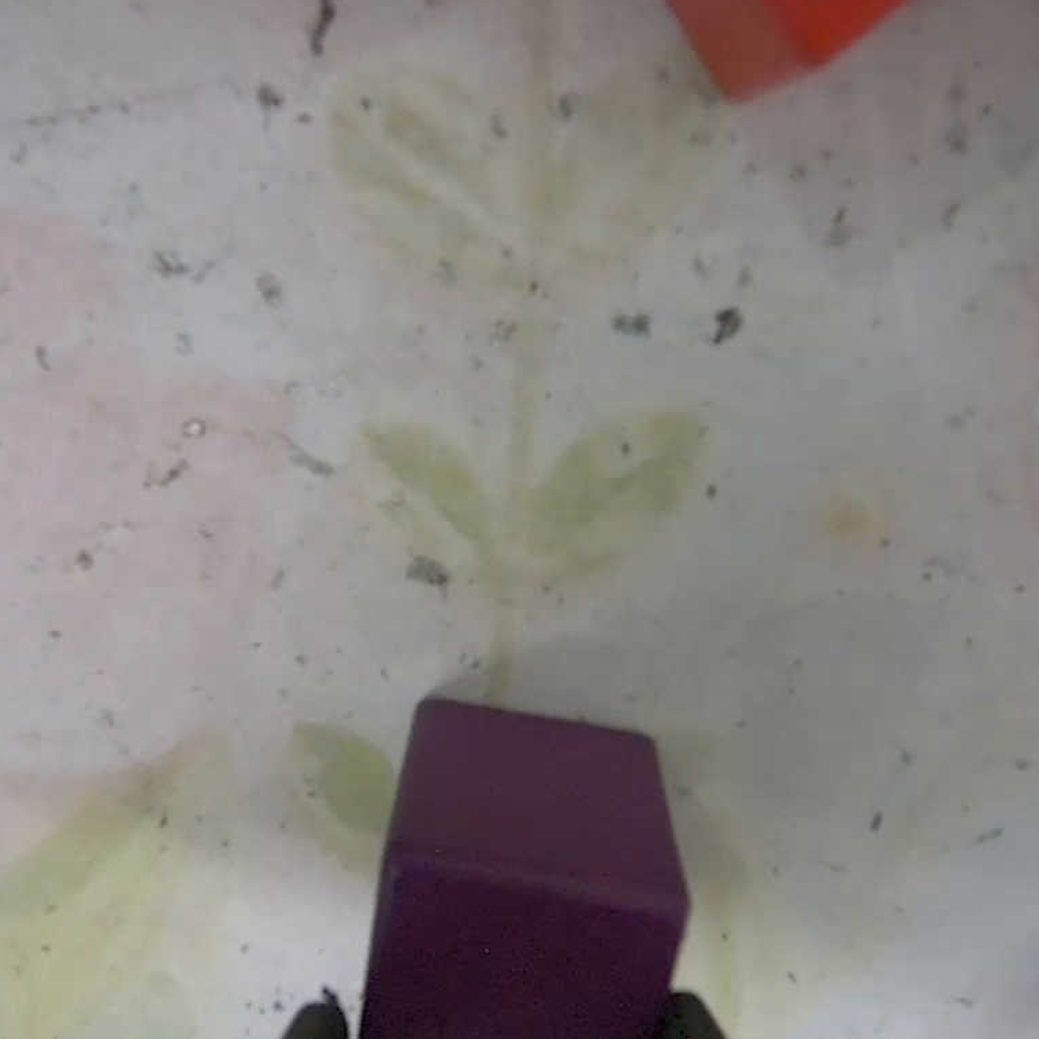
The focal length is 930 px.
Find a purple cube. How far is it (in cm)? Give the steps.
Pixel: (533, 905)
Edge pixels: (378, 894), (678, 947)
Span in the image = √((678 − 378)² + (947 − 894)²) = 305 px
True span ≈ 2.9 cm
Depth = focal length × true span ÷ span in the image = 930 × 2.9 ÷ 305 = 8.8 cm
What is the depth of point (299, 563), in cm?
10.9
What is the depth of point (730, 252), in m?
0.10
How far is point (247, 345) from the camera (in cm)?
10.2
